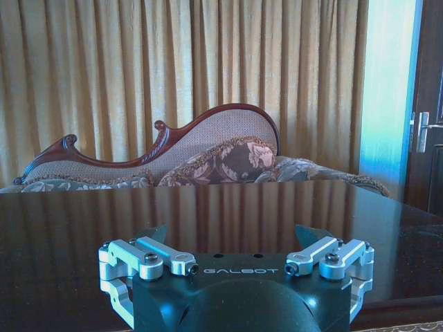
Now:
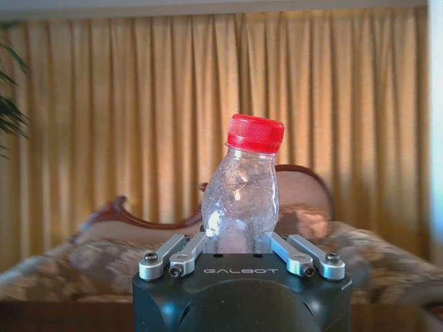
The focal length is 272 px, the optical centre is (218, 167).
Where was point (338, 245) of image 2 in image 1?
[283, 171]
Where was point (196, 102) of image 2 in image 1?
[146, 41]
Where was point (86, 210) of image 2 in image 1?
[30, 153]
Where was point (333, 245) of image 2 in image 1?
[279, 172]
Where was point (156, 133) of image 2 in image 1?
[104, 73]
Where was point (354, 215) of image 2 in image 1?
[297, 156]
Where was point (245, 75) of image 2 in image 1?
[197, 13]
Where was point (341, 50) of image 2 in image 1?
out of view
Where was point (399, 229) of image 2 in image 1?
[334, 168]
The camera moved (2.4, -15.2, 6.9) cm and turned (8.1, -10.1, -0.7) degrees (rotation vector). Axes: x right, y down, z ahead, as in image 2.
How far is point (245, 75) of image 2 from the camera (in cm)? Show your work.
Match in image 1: (197, 13)
Lens distortion: small
With the camera's turn undone = (197, 13) rotated by (-8.1, 10.1, 0.7) degrees = (247, 60)
Shift in y = 60 - 75 = -15 px
Pixels from centre = 60 - 167 = -107 px
Depth = (focal length · move down - pixels from centre · move ahead) / shift = (272 · (-15.2) - (-107) · 6.9) / (-15) = (-4134.4 - (-738.3)) / (-15) = -3396.1 / (-15) = 226.4 cm
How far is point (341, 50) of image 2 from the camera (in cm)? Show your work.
Match in image 1: out of view, so can't triangulate
Depth by eye ≈ 228.2 cm
